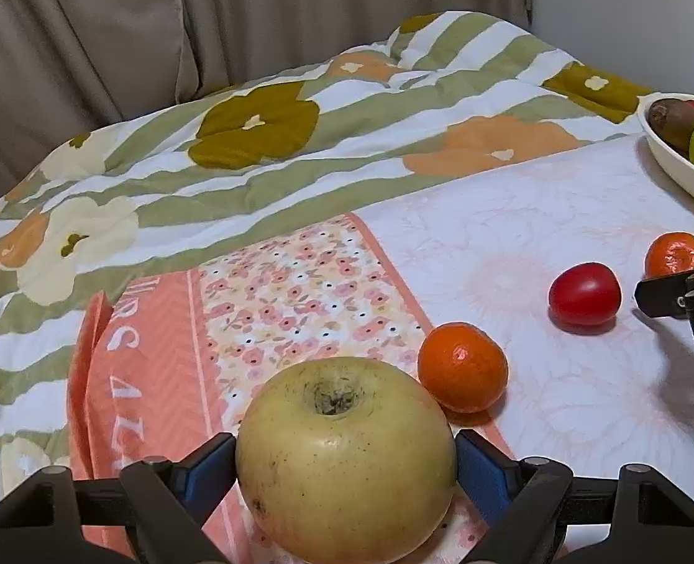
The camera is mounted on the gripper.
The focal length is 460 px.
(1) Which is the far one, the peach cloth near (x=130, y=351) or the large yellow-green apple near (x=346, y=459)?
Solution: Checking the peach cloth near (x=130, y=351) against the large yellow-green apple near (x=346, y=459), the farther from the camera turns out to be the peach cloth.
(2) How far away does the spot at pixel (x=556, y=329) sit from the point where this was shot, in cm?
Solution: The camera depth at the spot at pixel (x=556, y=329) is 20.6 cm.
(3) Which object, the spot at pixel (x=650, y=502) or the spot at pixel (x=119, y=107), has more distance to the camera?
Solution: Of the spot at pixel (x=650, y=502) and the spot at pixel (x=119, y=107), the camera is farther from the spot at pixel (x=119, y=107).
(4) What distance is there between the spot at pixel (x=166, y=414) and the large yellow-green apple near (x=346, y=459), in cm?
Solution: distance from the spot at pixel (x=166, y=414) to the large yellow-green apple near (x=346, y=459) is roughly 13.2 cm
(5) Can you tell how far the spot at pixel (x=633, y=257) is from the camera, in cm?
Solution: The spot at pixel (x=633, y=257) lies at roughly 23.1 cm from the camera.
(6) Roughly how much farther back than the spot at pixel (x=545, y=271) is the spot at pixel (x=419, y=74), in cm?
Solution: From the camera, the spot at pixel (x=419, y=74) is more distant than the spot at pixel (x=545, y=271) by 73.2 cm.
(7) Camera distance of the spot at pixel (x=166, y=414), in cm?
Solution: Looking through the camera, the spot at pixel (x=166, y=414) is about 20.8 cm away.
(8) What's the 3D distance the spot at pixel (x=119, y=107) to the peach cloth near (x=130, y=351), in cm?
Solution: A string stretched from the spot at pixel (x=119, y=107) to the peach cloth near (x=130, y=351) would measure 105.2 cm.
